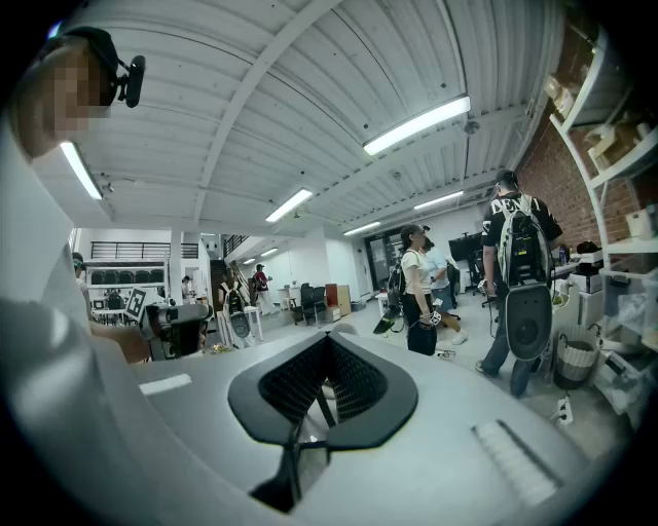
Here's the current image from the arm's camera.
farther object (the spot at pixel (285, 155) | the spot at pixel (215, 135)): spot at pixel (285, 155)
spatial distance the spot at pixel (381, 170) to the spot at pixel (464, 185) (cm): 251
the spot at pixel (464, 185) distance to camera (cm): 285
